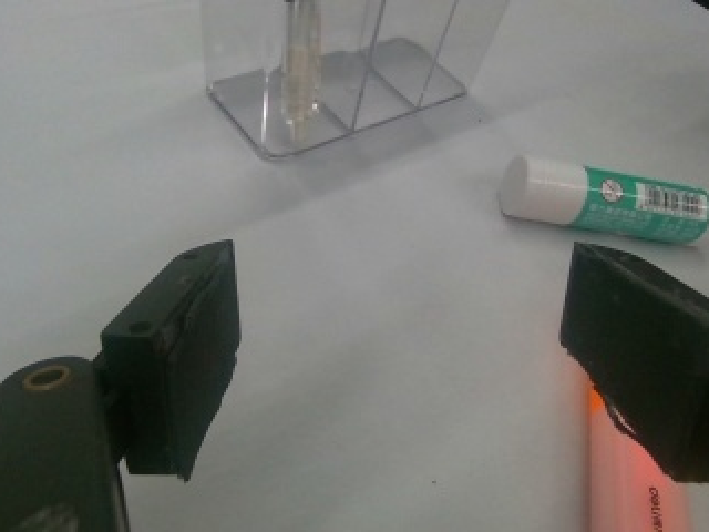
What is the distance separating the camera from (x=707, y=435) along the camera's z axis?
0.069m

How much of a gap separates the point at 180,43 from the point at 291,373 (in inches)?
7.17

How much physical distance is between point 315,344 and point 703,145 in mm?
260

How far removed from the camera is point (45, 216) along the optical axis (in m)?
0.161

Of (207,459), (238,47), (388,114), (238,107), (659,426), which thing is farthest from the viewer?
(388,114)

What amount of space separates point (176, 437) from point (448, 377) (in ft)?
0.339

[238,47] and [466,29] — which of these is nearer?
[238,47]

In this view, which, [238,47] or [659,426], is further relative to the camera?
[238,47]

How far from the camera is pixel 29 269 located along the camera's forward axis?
0.149 meters

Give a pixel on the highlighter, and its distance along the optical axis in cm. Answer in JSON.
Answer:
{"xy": [639, 475], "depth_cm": 13.3}

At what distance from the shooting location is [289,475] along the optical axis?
12.9 centimetres

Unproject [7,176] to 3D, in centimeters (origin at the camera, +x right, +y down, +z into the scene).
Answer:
(-12.4, -3.2, 16.8)

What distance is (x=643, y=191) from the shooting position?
0.632 feet

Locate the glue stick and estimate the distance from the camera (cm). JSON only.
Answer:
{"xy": [621, 200], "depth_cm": 19.1}

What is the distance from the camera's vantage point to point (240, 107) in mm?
198

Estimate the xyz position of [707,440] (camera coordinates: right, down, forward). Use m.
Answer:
(0.051, 0.025, 0.069)

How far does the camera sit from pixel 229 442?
13.0 cm

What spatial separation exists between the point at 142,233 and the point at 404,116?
13.4 cm

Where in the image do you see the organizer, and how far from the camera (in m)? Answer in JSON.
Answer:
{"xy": [348, 67], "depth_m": 0.183}

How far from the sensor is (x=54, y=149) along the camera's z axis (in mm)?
180
